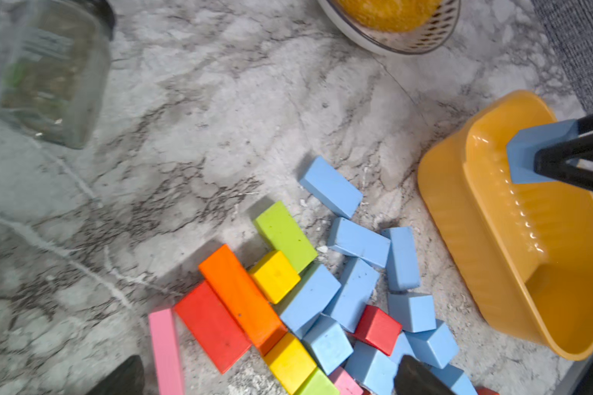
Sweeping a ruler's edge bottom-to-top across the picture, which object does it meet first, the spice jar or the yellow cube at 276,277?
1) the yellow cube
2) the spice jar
1
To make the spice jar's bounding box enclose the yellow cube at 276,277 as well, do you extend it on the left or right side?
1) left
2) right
2
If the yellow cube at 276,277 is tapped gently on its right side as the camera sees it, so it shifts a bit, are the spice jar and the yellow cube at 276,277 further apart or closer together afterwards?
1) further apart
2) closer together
2
